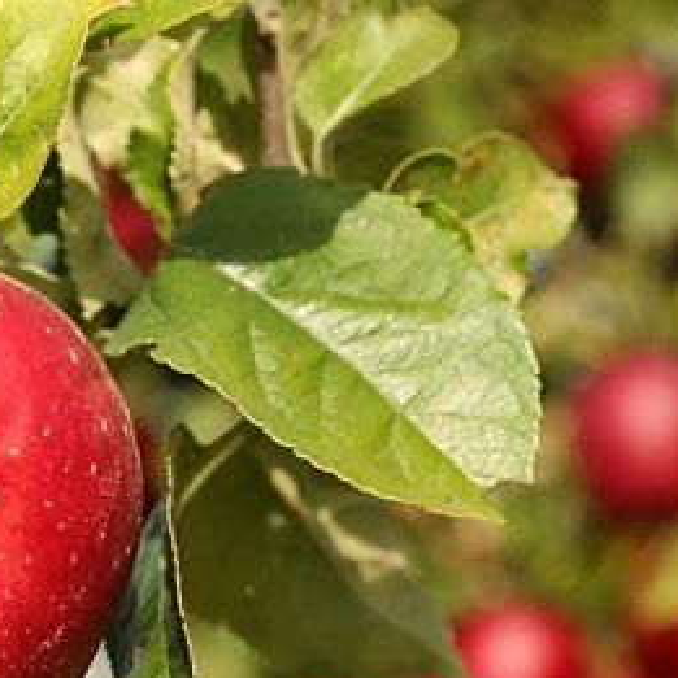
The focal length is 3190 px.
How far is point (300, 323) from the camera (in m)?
0.448
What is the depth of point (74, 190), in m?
0.482
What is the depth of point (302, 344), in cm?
44.5
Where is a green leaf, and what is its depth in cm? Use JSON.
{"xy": [349, 336], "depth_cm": 44.6}
